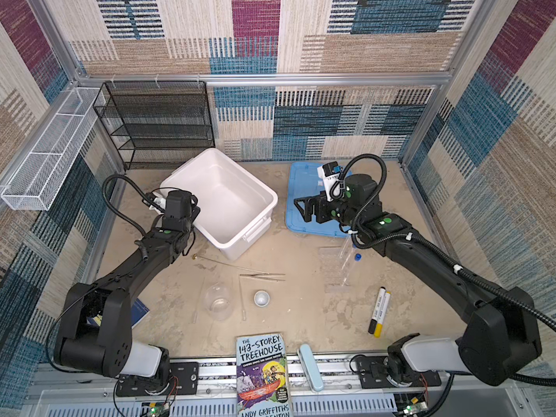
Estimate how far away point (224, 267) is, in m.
0.94
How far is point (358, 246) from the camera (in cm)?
60.5
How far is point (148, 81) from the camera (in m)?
0.94
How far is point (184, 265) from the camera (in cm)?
94.6
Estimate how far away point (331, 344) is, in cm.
79.6
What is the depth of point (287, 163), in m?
1.27
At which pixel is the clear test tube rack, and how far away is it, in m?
(338, 275), 0.909 m
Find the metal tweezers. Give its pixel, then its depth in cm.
(265, 276), 91.8 cm
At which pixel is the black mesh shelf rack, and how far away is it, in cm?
(141, 118), 110.6 cm
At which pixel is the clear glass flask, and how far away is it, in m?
(219, 300), 0.885 m
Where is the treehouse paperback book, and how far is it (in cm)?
(260, 353), 75.7 cm
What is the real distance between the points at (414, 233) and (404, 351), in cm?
28.0
